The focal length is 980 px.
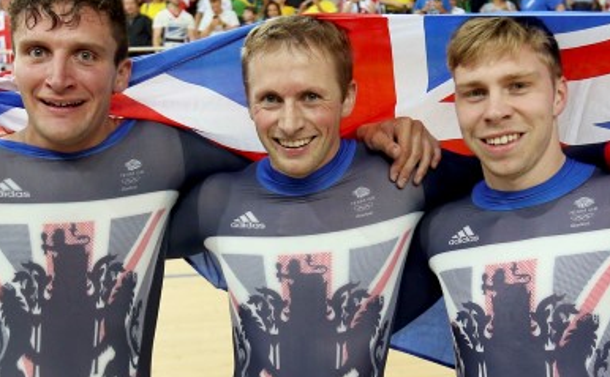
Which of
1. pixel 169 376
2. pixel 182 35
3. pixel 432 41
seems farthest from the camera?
pixel 182 35

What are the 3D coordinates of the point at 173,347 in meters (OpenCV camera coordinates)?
(-0.80, 0.97, 5.93)

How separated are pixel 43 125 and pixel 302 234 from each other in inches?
28.3

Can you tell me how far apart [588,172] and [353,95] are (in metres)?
0.66

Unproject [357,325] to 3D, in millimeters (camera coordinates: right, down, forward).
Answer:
(139, 361, 2547)

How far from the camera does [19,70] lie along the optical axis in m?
2.55

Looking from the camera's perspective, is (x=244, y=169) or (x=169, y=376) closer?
(x=244, y=169)

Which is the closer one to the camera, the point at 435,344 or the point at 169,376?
the point at 435,344

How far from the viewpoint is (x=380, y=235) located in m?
2.58

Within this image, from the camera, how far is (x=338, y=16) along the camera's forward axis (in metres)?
3.03

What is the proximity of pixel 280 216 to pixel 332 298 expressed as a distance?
26cm

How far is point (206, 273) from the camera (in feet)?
10.4

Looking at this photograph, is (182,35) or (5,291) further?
(182,35)

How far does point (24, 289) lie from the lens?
258 cm

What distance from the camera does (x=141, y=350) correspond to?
266cm

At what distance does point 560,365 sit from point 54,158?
142 centimetres

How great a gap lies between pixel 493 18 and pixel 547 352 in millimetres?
869

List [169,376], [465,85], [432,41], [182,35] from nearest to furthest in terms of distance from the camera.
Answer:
[465,85] < [432,41] < [169,376] < [182,35]

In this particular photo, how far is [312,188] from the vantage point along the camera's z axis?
8.61 ft

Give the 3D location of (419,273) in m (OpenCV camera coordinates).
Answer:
(0.32, 0.24, 2.68)

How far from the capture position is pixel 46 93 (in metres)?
2.53

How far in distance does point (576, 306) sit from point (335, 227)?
65 cm

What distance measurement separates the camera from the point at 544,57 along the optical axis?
2.43 meters
